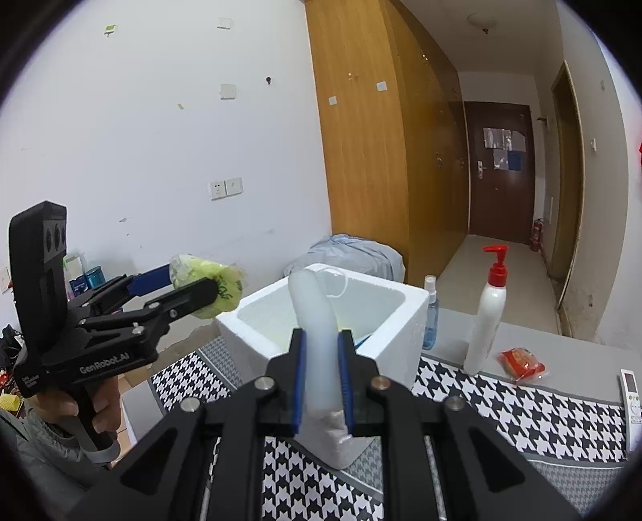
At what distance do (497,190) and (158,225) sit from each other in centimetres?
382.4

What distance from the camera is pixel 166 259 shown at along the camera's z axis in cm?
95.1

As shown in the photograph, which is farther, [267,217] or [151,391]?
[267,217]

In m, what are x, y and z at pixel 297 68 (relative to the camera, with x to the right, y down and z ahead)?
(-0.158, -1.328, 1.180)

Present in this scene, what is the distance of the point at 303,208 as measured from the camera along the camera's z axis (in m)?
1.516

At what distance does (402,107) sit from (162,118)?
122.7 cm

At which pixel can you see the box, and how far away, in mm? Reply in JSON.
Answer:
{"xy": [401, 321], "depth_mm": 215}

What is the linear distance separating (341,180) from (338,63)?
0.830 m

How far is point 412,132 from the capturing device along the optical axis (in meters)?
1.221

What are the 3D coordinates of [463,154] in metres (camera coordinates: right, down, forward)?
(1.826, -1.516, 2.509)

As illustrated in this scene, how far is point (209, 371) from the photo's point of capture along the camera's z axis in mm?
390

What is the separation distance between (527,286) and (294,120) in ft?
7.998

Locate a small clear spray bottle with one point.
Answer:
[430, 317]

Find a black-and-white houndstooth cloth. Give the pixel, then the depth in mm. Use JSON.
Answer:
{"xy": [502, 401], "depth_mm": 245}

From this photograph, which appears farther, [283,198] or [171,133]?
[283,198]

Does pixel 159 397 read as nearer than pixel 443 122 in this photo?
Yes

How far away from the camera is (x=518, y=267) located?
2.101m

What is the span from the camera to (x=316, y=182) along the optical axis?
1546mm

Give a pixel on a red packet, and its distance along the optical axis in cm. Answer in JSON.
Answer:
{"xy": [522, 363], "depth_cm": 26.9}

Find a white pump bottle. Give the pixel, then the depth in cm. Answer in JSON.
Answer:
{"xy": [488, 317], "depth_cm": 26.7}

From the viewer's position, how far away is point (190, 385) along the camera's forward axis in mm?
356

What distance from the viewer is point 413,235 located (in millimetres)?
1443
